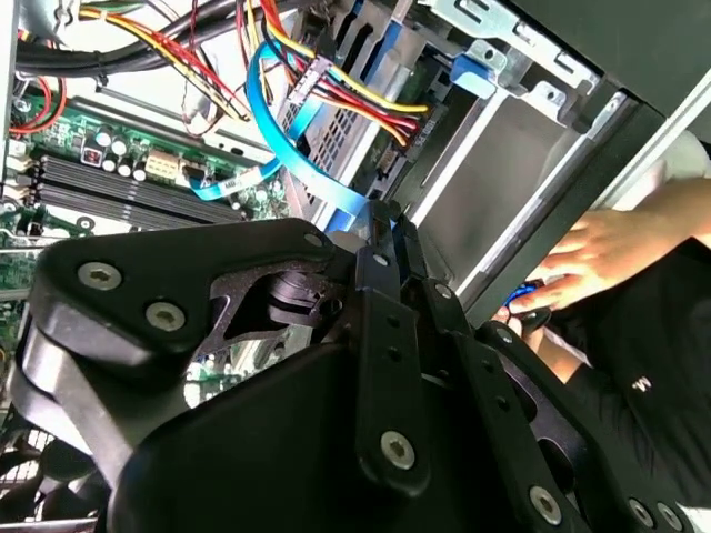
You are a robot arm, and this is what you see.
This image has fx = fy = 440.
Assess if the spot at pixel x=704, y=347 is at a larger distance from the camera than the spot at pixel x=34, y=468. Answer yes or no.
Yes.

Would you say the spot at pixel x=614, y=249 or the spot at pixel x=321, y=96 is farther from the camera?
The spot at pixel x=614, y=249.

Depth to the spot at pixel x=386, y=413, please.
Approx. 70 millimetres.

is the spot at pixel x=103, y=139 more distant from the lens than the spot at pixel x=576, y=148
Answer yes or no.
Yes.

How far are the spot at pixel x=103, y=139 and the spot at pixel x=386, y=413 from each other?
Approx. 277 millimetres.

